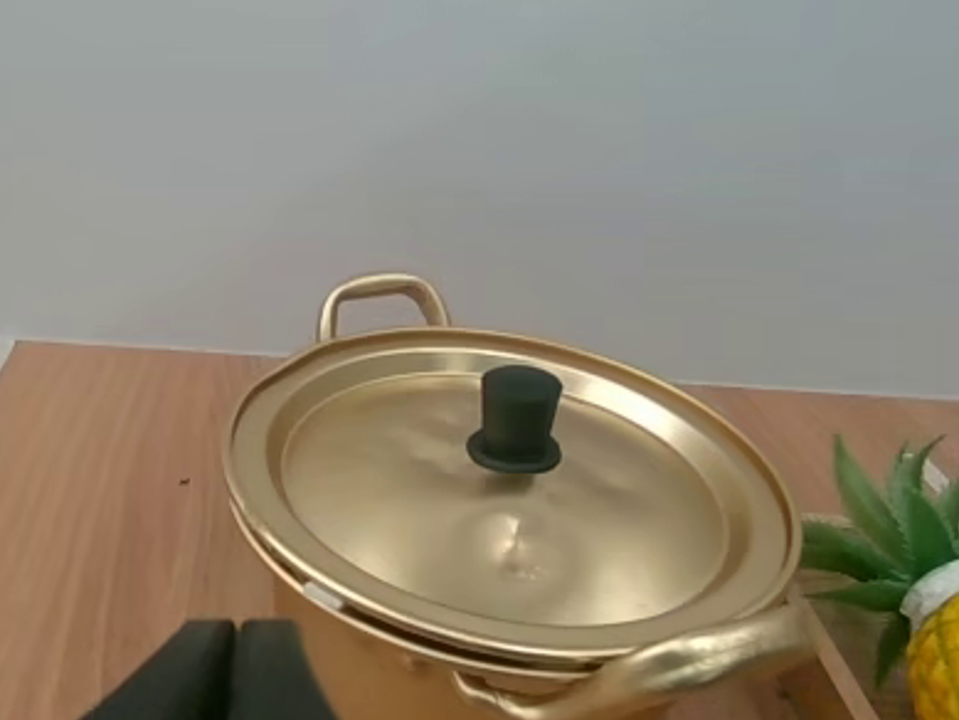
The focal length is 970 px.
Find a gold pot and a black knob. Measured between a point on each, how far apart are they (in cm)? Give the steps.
Gold pot: at (533, 551), depth ≈ 25.7 cm
Black knob: at (516, 445), depth ≈ 27.9 cm
Gap in the image plane ≈ 2.8 cm
Depth gap = 27.9 − 25.7 = 2.2 cm
Straight-line distance = √(gap in the image plane² + depth gap²) = √(2.8² + 2.2²) = 3.6 cm
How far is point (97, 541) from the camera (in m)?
0.360
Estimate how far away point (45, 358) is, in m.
0.479
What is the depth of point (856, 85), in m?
0.427
